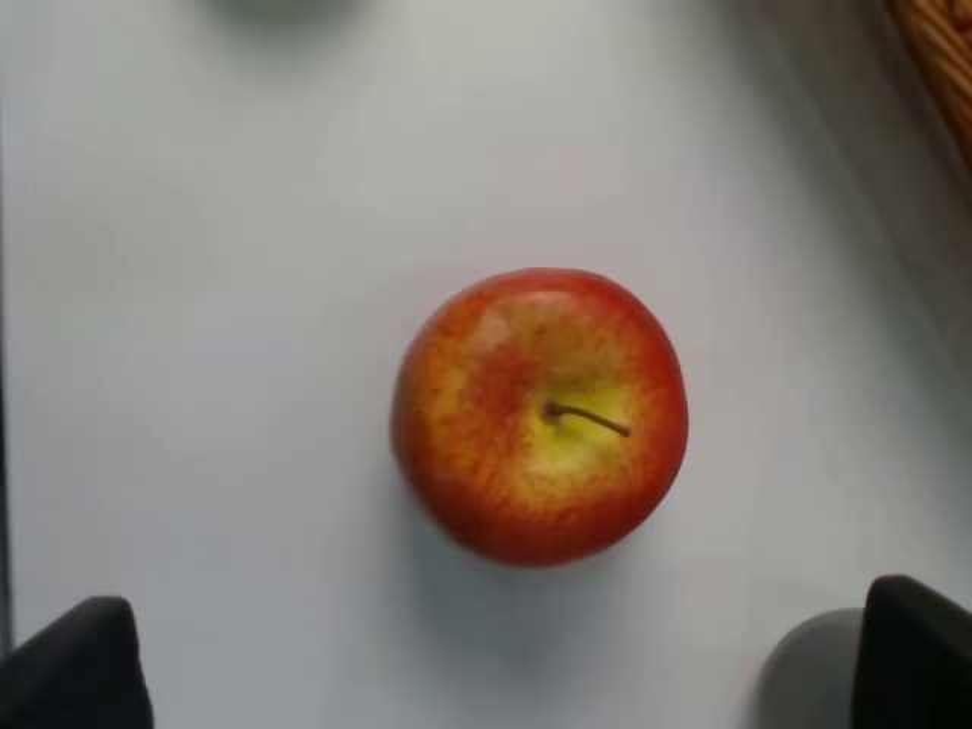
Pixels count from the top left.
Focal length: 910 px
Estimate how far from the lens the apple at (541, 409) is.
22.7 centimetres
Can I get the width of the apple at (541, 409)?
7.5 centimetres
